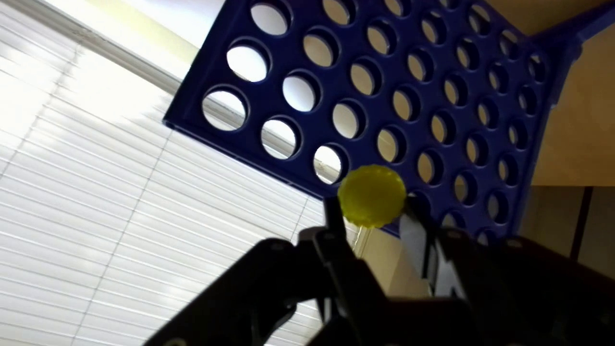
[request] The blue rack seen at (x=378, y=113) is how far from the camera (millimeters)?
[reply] About 237 millimeters
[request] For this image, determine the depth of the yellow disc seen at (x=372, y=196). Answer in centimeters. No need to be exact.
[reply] About 16 centimeters
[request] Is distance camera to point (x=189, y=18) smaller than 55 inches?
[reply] Yes
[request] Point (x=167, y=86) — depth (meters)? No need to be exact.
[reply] About 0.69 meters
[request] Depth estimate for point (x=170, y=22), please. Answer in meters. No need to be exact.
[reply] About 0.63 meters
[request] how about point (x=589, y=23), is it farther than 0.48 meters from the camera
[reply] No
